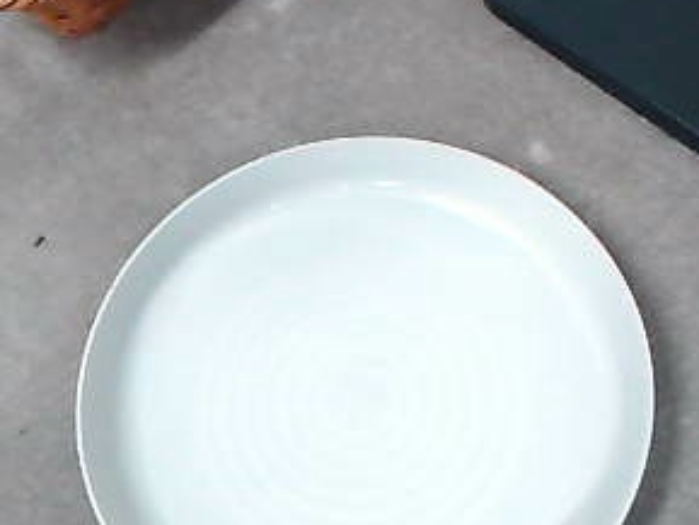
The surface at [201, 255] sits 39 cm from the camera.
The distance between the lens and the surface at [477, 310] is 37 cm.
The surface at [1, 61] is at a depth of 45 cm.
The estimated depth of the surface at [250, 344] from the camera is 38 cm.
From the surface at [518, 165] to the surface at [477, 310] it is 6 cm.
In this image, the depth of the surface at [185, 443] is roughly 36 cm.
The distance from the surface at [250, 344] to the surface at [185, 443] is 4 cm.
For the surface at [518, 165] versus the surface at [680, 523], the deeper object is the surface at [518, 165].
